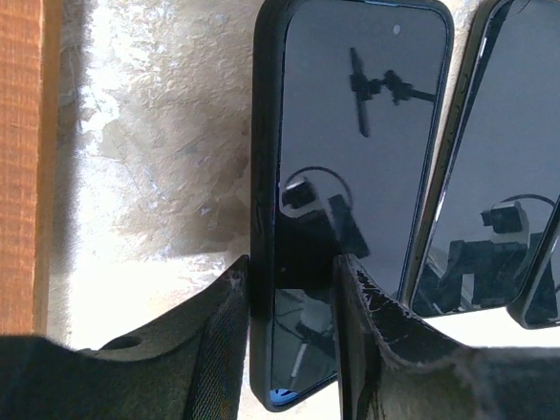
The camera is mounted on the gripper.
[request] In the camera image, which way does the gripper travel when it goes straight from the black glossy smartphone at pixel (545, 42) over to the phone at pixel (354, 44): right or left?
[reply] left
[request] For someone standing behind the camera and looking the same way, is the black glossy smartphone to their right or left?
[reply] right
